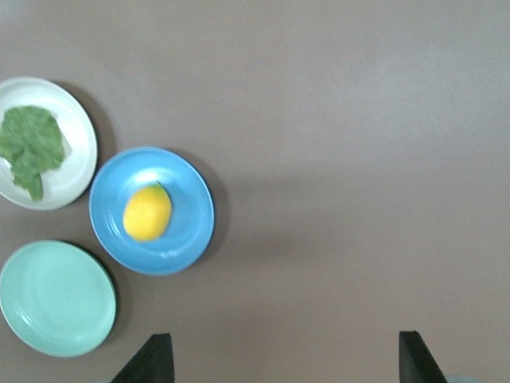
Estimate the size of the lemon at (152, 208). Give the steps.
True size ≈ 7.8 cm
Opposite edges: (128, 234), (167, 194)
Size in the image = √((167 − 128)² + (234 − 194)²) = 56 px
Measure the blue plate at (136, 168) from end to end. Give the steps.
True size ≈ 20.3 cm
Opposite edges: (152, 147), (152, 275)
Size in the image = 275 − 147 = 128 px
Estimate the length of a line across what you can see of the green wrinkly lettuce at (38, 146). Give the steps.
True size ≈ 9.5 cm
Opposite edges: (10, 162), (60, 134)
Size in the image = √((60 − 10)² + (162 − 134)²) = 57 px
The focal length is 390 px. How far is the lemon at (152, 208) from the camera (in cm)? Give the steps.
Depth = focal length × true size / size in the image = 390 × 7.8 / 56 = 54.3 cm
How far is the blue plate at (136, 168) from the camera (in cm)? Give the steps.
Depth = focal length × true size / size in the image = 390 × 20.3 / 128 = 61.9 cm
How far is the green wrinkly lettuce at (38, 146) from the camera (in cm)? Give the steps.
Depth = focal length × true size / size in the image = 390 × 9.5 / 57 = 65.0 cm
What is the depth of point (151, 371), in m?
0.128
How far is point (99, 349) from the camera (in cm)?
66.8
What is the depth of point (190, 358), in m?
0.656
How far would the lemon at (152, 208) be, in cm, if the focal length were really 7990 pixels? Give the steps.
Depth = focal length × true size / size in the image = 7990 × 7.8 / 56 = 1112.9 cm
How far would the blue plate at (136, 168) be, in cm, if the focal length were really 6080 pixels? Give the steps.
Depth = focal length × true size / size in the image = 6080 × 20.3 / 128 = 964.2 cm
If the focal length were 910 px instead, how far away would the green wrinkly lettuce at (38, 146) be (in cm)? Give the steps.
Depth = focal length × true size / size in the image = 910 × 9.5 / 57 = 151.7 cm
